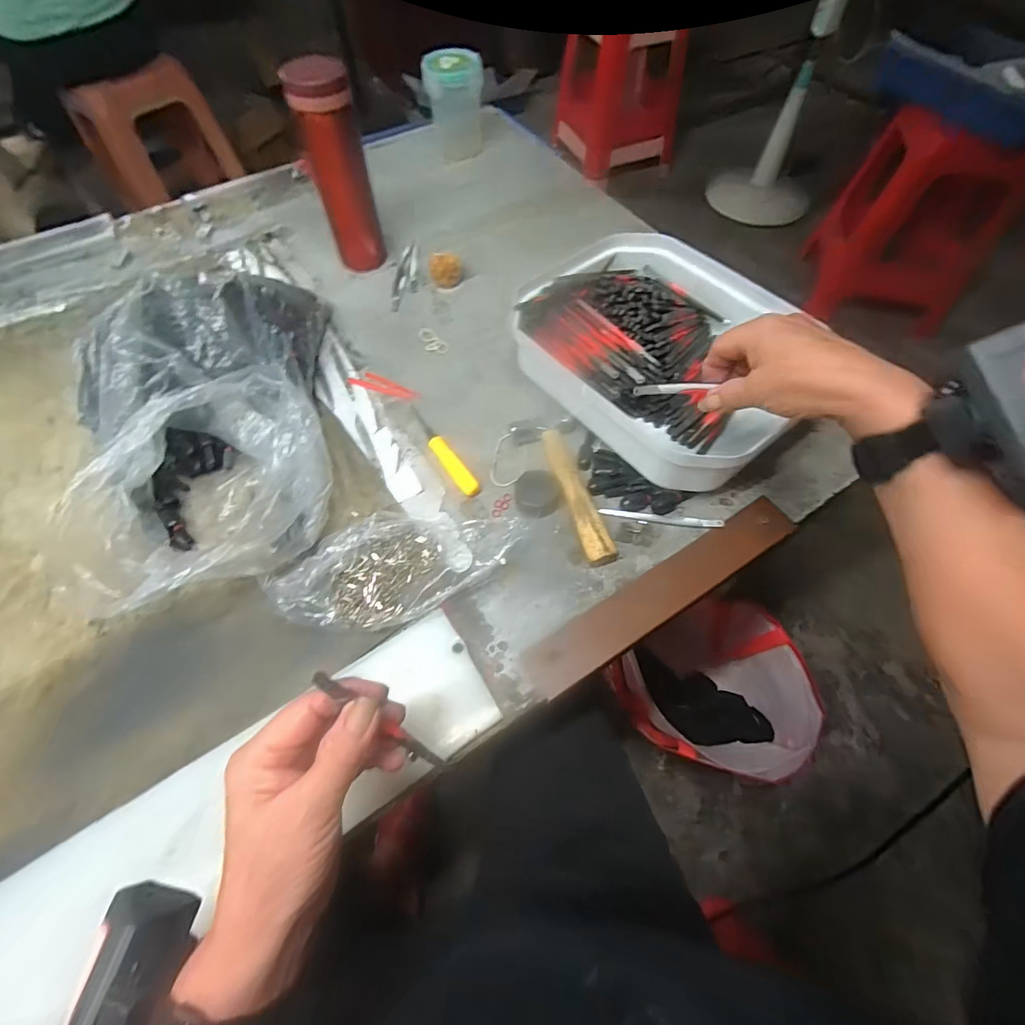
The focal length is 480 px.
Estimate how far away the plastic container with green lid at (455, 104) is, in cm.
66.3
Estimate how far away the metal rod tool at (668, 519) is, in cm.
41.5
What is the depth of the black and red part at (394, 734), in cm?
25.0
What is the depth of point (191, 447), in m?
0.374
